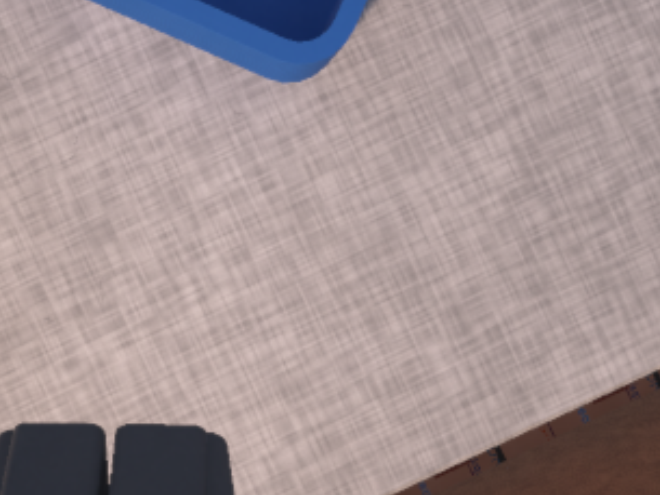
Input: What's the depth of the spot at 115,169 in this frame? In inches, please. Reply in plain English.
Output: The spot at 115,169 has a depth from the camera of 14.4 inches.
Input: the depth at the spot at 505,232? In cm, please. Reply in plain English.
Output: The spot at 505,232 lies at roughly 38.4 centimetres from the camera.
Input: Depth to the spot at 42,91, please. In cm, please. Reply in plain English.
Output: The spot at 42,91 has a depth from the camera of 36.2 centimetres.
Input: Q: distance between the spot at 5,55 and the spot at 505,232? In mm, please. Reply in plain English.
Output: Measured in 3D, the distance from the spot at 5,55 to the spot at 505,232 is 191 millimetres.
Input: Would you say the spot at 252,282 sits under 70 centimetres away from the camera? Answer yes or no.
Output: yes
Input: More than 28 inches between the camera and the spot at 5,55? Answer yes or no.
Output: no
